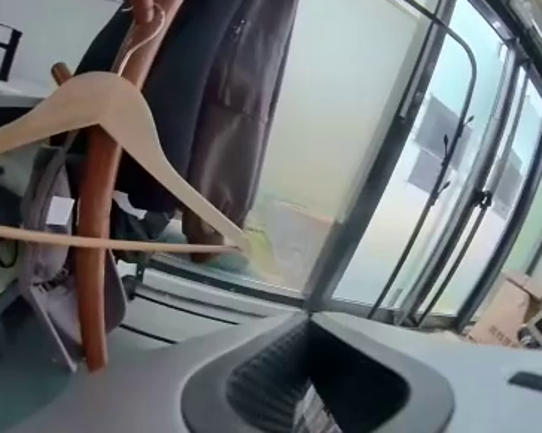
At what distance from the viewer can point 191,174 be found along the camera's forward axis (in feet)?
1.131

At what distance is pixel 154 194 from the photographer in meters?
0.324

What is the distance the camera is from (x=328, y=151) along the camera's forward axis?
1041mm

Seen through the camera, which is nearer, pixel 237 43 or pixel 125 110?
pixel 125 110

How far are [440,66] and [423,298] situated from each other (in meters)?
1.560

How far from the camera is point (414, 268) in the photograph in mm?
1322

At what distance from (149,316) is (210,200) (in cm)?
83.1

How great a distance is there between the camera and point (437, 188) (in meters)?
0.670

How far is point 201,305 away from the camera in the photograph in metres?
1.112

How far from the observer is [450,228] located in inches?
46.66

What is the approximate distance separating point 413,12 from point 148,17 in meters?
1.463

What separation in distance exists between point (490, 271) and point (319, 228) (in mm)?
1678

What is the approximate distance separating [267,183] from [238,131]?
0.709 m

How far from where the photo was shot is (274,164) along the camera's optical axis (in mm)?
1049

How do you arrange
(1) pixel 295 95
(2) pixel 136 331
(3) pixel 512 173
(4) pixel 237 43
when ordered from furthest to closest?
(3) pixel 512 173
(1) pixel 295 95
(2) pixel 136 331
(4) pixel 237 43

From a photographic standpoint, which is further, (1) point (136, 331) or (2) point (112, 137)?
(1) point (136, 331)

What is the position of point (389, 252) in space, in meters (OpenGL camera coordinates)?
(0.717, -0.230, -1.244)

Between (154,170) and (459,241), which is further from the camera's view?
(459,241)

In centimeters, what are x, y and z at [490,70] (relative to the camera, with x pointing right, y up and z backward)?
(143.4, 97.4, -87.7)

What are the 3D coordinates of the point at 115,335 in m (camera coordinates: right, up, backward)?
(-0.615, -0.464, -0.755)

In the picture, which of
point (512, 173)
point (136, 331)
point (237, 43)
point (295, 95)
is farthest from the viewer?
point (512, 173)

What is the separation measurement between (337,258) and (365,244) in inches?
8.44

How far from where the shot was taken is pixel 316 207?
1.137 metres
